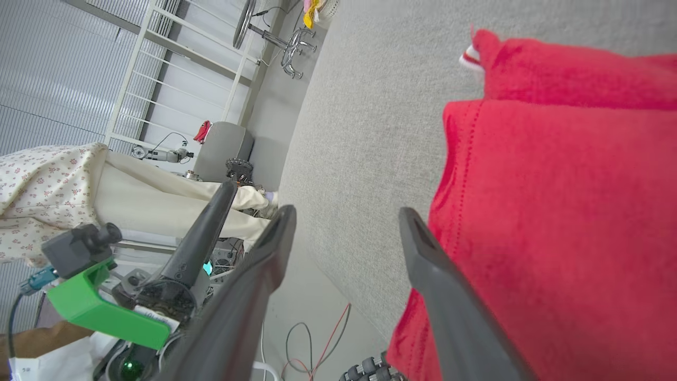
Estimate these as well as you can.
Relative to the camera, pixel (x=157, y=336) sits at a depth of 7in.
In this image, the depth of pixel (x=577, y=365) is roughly 4in.
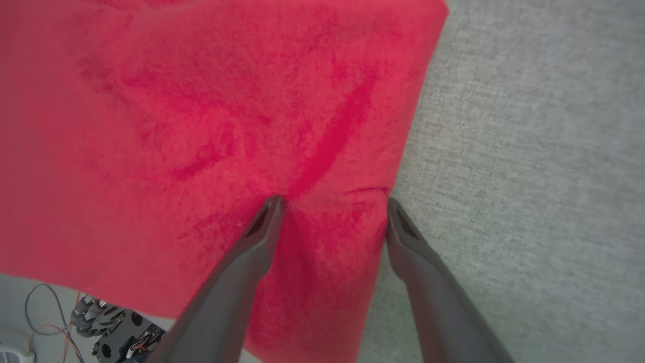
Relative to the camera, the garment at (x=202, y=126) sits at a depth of 4in.
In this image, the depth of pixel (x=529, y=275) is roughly 3in.
